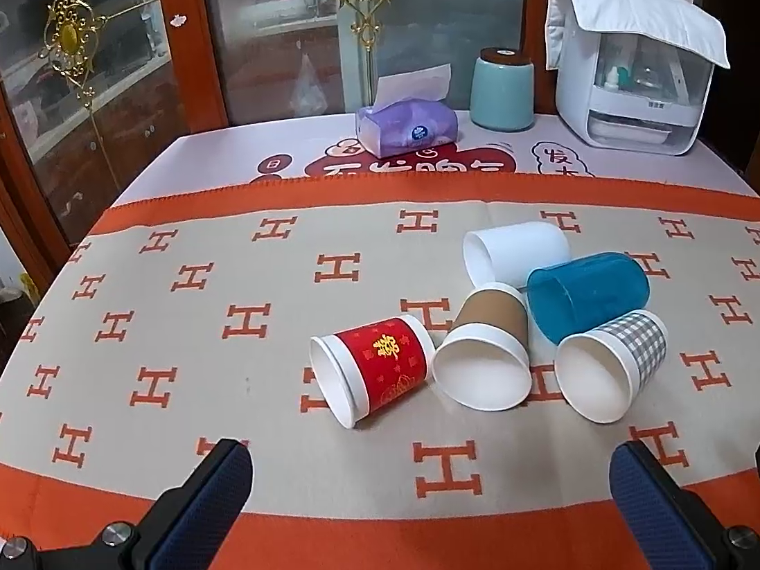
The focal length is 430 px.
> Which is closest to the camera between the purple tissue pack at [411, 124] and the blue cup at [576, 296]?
blue cup
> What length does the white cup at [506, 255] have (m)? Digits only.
0.103
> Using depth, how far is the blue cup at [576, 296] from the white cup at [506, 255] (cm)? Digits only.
7.4
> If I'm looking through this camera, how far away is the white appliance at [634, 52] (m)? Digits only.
0.526
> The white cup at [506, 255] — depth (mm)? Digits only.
369
